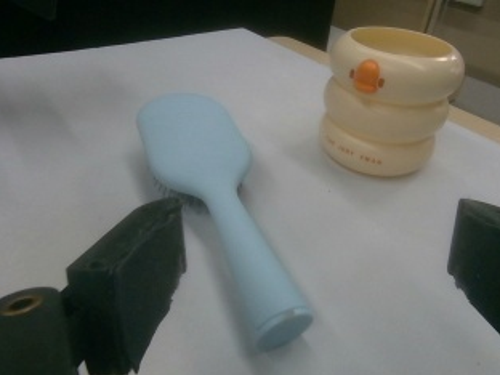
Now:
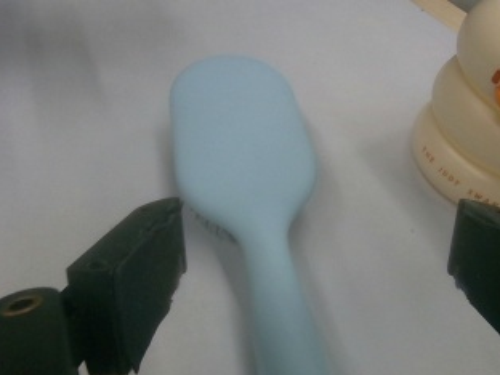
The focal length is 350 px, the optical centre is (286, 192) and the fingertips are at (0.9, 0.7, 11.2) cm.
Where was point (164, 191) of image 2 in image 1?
[143, 197]
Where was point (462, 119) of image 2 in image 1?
[343, 109]
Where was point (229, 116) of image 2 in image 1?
[185, 125]
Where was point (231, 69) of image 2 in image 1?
[181, 99]
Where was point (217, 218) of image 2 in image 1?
[185, 187]
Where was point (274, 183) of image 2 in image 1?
[223, 161]
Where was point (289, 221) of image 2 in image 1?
[237, 183]
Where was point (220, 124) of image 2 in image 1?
[178, 131]
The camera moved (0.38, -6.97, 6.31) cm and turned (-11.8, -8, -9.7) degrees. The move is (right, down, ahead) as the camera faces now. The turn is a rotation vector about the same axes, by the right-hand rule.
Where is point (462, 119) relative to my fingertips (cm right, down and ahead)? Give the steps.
Match in image 1: (343, 109)
Lens distortion: small
Without the rotation = (343, 109) rotated by (11.8, 8, 9.7) degrees = (422, 40)
Parallax in y = 40 - 119 = -79 px
Pixels from centre = 40 - 192 = -152 px
Depth = (focal length × move down - pixels from centre × move ahead) / parallax = (350 × (-6.97) - (-152) × 6.31) / (-79) = (-2439.5 - (-959.12)) / (-79) = -1480.38 / (-79) = 18.7 cm
Right of the camera = (x - centre x) × depth / focal length = (462 - 286) × 18.7 / 350 = 9.4 cm
Down from the camera = (y - centre y) × depth / focal length = (119 - 192) × 18.7 / 350 = -3.9 cm
From the fingertips = (right, down, depth) - fingertips = (9.4, -3.9, 18.7) - (0.9, 0.7, 11.2) = (8.5, -4.6, 7.5) cm
Between the fingers? no
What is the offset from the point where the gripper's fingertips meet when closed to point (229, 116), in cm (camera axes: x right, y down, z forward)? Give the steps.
Match in image 1: (185, 125)
Lens distortion: small
Without the rotation = (185, 125) rotated by (11.8, 8, 9.7) degrees = (251, 36)
Parallax in y = 36 - 116 = -80 px
Pixels from centre = 36 - 192 = -156 px
Depth = (focal length × move down - pixels from centre × move ahead) / parallax = (350 × (-6.97) - (-156) × 6.31) / (-80) = (-2439.5 - (-984.36)) / (-80) = -1455.14 / (-80) = 18.2 cm
Right of the camera = (x - centre x) × depth / focal length = (229 - 286) × 18.2 / 350 = -3.0 cm
Down from the camera = (y - centre y) × depth / focal length = (116 - 192) × 18.2 / 350 = -4.0 cm
From the fingertips = (right, down, depth) - fingertips = (-3.0, -4.0, 18.2) - (0.9, 0.7, 11.2) = (-3.9, -4.7, 7.0) cm
Between the fingers? no
